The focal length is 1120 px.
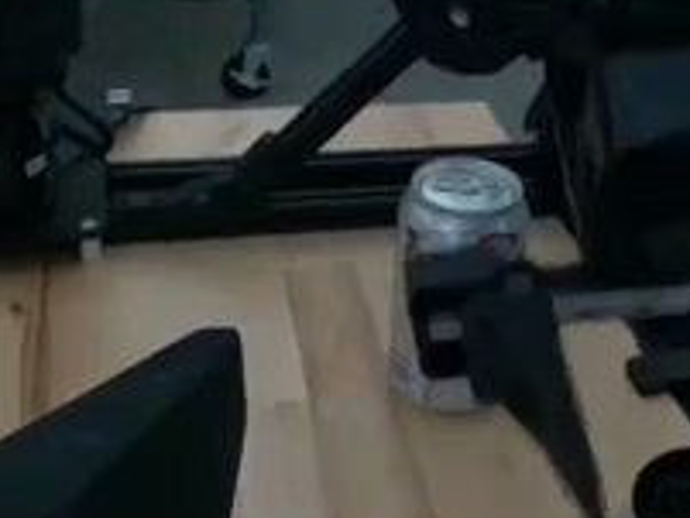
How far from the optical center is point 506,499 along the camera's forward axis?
1.751 ft

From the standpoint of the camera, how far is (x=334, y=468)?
55.2cm

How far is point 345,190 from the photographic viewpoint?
755 mm

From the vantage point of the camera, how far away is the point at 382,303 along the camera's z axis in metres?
0.669

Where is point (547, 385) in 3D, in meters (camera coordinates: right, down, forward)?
(0.066, 0.041, 0.354)

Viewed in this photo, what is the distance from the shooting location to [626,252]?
37.3 cm

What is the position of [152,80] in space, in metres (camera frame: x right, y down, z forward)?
(-0.475, -0.455, 2.898)

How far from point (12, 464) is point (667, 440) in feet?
1.757

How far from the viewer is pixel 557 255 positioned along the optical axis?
722 millimetres

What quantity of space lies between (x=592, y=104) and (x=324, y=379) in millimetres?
285

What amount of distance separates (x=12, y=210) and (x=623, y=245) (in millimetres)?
438

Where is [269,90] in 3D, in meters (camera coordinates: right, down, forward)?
(-0.182, -0.430, 2.871)

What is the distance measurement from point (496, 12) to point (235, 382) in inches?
13.96

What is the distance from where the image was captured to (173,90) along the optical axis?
2863 mm

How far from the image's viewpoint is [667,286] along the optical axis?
37.6cm

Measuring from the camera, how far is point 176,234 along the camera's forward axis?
2.375ft

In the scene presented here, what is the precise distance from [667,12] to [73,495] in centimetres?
36.0
